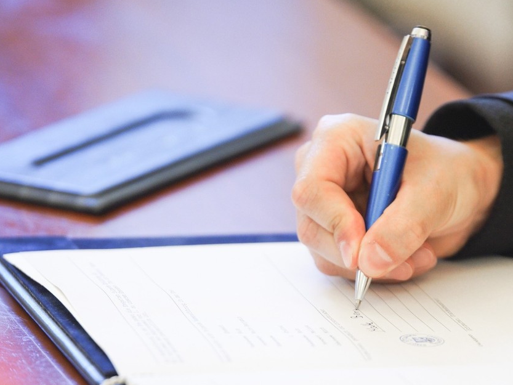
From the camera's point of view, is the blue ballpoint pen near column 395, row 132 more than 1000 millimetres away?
No.
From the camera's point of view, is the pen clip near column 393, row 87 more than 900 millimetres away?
No.
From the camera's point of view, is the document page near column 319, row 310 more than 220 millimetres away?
Yes.
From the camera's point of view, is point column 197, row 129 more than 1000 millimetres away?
No.
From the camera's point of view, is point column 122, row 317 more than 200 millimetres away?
Yes.
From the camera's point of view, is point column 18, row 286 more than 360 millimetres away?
Yes.
